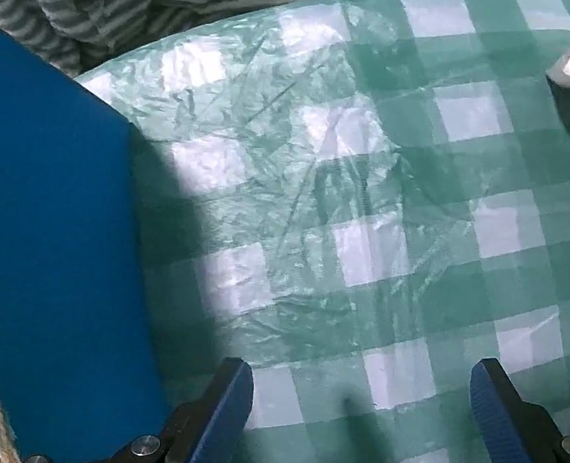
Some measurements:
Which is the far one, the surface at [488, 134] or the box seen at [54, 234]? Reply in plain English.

Of the two, the surface at [488, 134] and the box seen at [54, 234], the farther is the surface at [488, 134].

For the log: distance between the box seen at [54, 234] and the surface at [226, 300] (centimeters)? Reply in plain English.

As the crow flies, the box seen at [54, 234] to the surface at [226, 300] is 8.9 cm.

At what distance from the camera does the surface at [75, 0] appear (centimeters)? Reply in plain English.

The surface at [75, 0] is at a depth of 31.2 cm.

